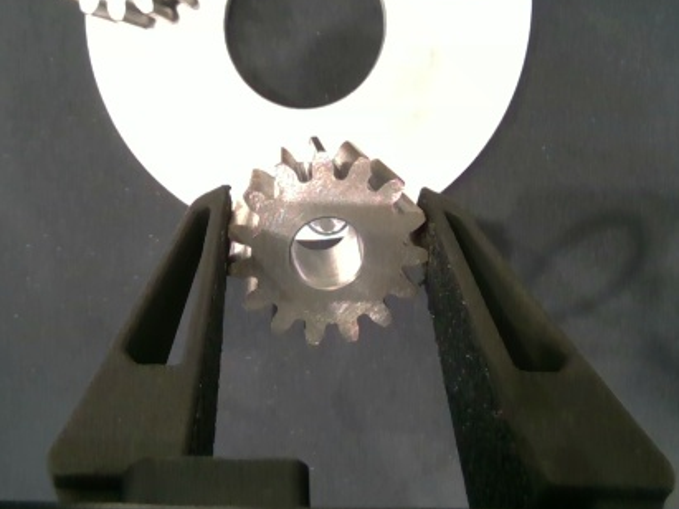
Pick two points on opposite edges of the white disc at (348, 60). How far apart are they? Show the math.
True size ~ 13.7 cm
Edge pixels: (94, 66), (523, 57)
Apparent size = sqrt((523 - 94)**2 + (66 - 57)**2) = 429 px
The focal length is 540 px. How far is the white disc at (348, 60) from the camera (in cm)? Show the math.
Distance from the camera = focal length * true size / apparent size = 540 * 13.7 / 429 = 17.2 cm
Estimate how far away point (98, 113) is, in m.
0.18
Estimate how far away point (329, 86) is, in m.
0.18
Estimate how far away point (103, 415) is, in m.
0.07
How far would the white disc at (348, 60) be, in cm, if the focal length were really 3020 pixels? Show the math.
Distance from the camera = focal length * true size / apparent size = 3020 * 13.7 / 429 = 96.4 cm
